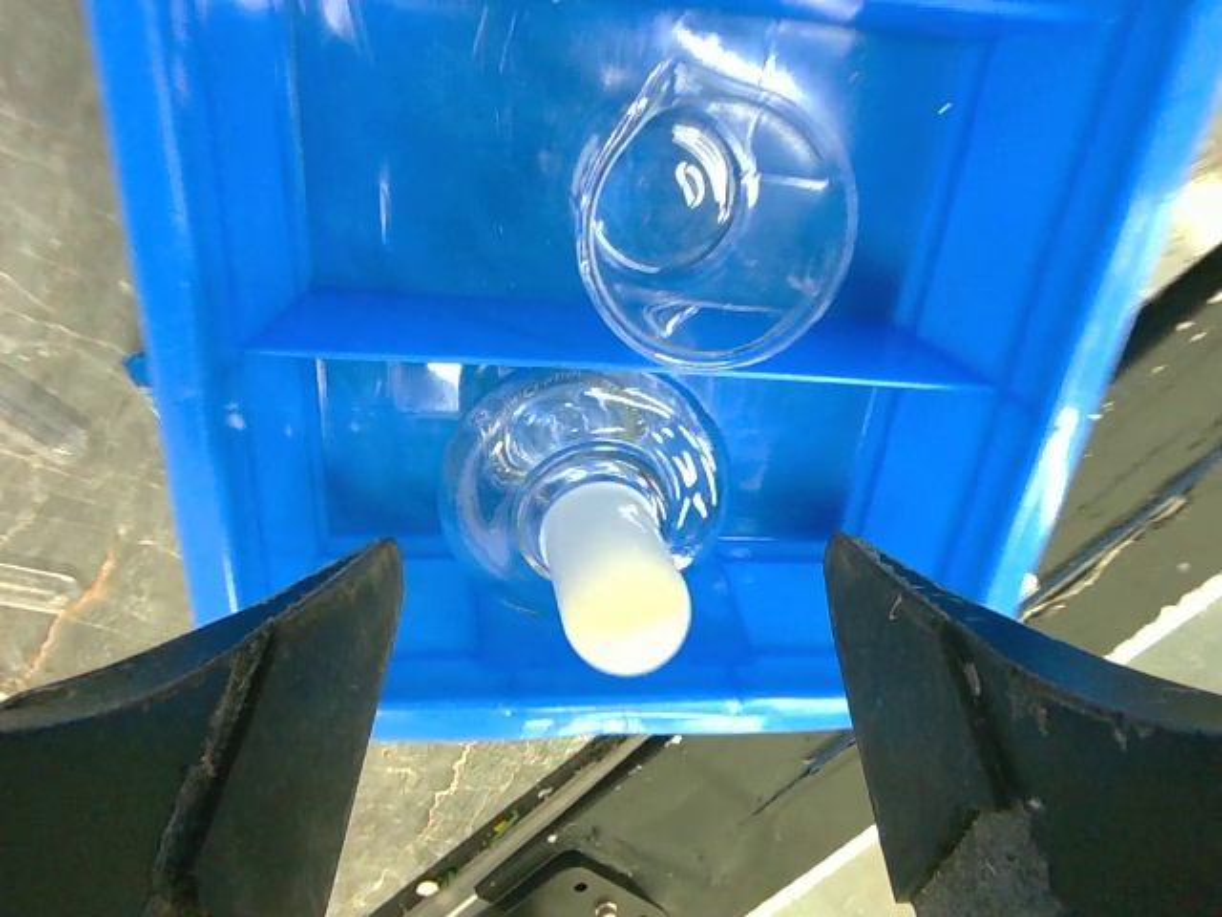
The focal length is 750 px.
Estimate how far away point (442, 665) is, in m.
0.194
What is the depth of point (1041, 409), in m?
0.171
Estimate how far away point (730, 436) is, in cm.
24.7
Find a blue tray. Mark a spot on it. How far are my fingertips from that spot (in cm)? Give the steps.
Where the fingertips would meet: at (613, 555), depth: about 14.9 cm
Blue tray: at (346, 170), depth: about 19.8 cm
Forward = object depth - fingertip depth = 19.8 - 14.9 = 4.9 cm
Right of the fingertips: about -7.1 cm
Down from the fingertips: about -9.6 cm
Distance = sqrt(forward^2 + right^2 + down^2) = sqrt(4.9^2 + (-7.1)^2 + (-9.6)^2) = 12.9 cm
